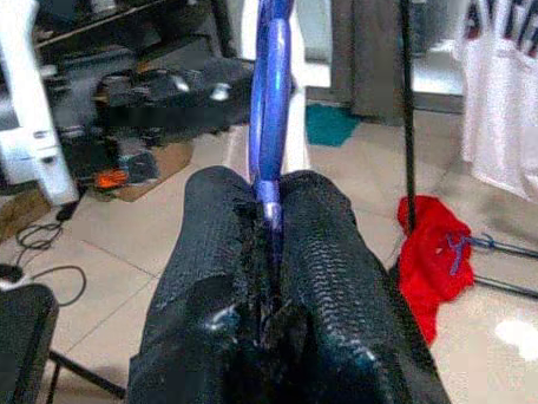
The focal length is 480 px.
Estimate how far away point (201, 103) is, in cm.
19.2
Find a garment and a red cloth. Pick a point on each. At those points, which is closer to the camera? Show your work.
Garment: at (527, 45), depth: about 84.6 cm
Red cloth: at (428, 258), depth: about 108.8 cm
Compare the depths: 84.6 < 108.8
Closer to the camera: garment
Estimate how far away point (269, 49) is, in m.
0.09
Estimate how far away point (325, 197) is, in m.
0.08
